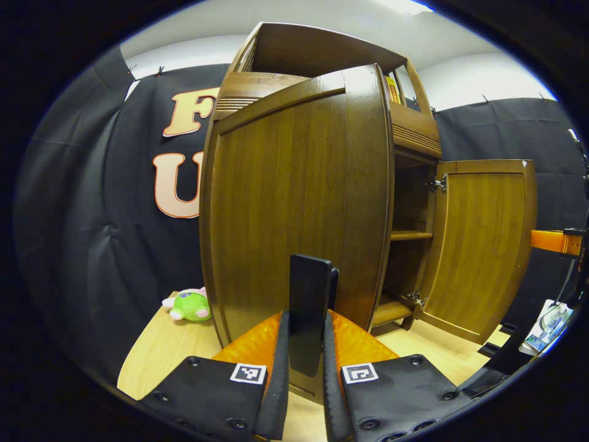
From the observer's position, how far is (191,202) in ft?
2.500

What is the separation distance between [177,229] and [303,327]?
0.851 metres

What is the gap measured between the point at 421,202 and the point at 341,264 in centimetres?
47.4

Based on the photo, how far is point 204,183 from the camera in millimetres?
313

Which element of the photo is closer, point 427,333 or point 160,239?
point 427,333

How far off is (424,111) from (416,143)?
0.218 m

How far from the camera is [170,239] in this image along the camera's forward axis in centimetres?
78.0

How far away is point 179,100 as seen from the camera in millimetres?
699

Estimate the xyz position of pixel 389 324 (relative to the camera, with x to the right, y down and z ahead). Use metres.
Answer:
(0.343, 0.429, 0.561)

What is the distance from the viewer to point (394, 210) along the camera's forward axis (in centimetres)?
59.7

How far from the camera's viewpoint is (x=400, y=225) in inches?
22.28

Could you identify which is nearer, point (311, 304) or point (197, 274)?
point (311, 304)

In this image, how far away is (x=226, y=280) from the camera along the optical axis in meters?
0.301

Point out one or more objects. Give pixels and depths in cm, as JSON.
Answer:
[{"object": "shelves", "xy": [411, 236], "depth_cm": 42.8}, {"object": "black handle", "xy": [310, 307], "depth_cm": 12.0}, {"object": "green plush toy", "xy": [191, 305], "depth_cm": 55.2}]

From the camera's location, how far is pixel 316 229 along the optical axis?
17.1cm

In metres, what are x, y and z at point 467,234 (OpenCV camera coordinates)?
(0.439, 0.037, 0.353)

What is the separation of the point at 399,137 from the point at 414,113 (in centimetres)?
12.6

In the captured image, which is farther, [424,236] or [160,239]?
[160,239]
